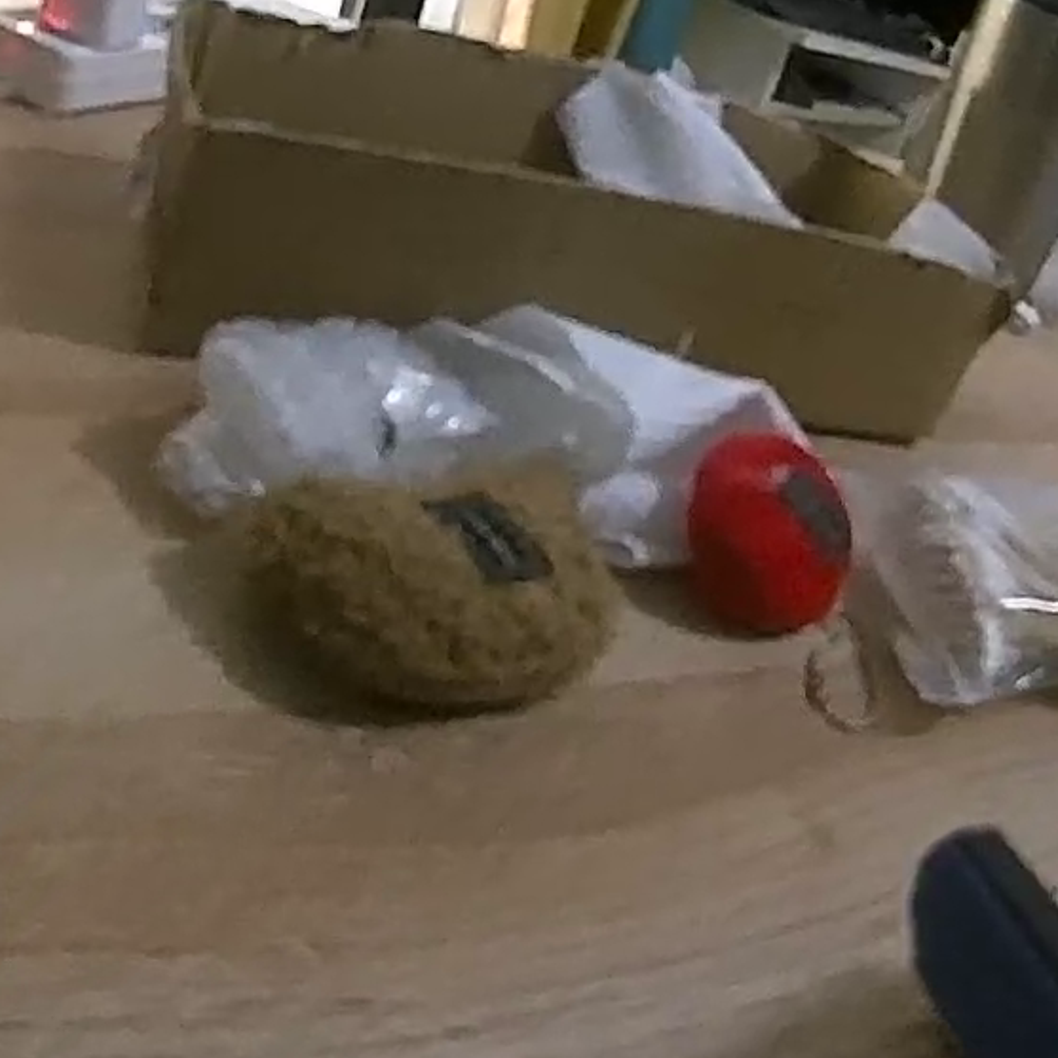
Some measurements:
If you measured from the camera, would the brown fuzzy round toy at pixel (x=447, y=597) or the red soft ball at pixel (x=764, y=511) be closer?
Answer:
the brown fuzzy round toy
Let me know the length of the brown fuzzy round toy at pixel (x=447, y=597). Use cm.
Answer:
6.6 cm
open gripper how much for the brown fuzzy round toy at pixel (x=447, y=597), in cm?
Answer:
4.3 cm
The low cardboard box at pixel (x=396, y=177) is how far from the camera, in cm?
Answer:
26.9 cm
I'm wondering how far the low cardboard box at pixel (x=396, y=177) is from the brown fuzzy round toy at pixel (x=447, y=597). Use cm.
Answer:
11.5 cm
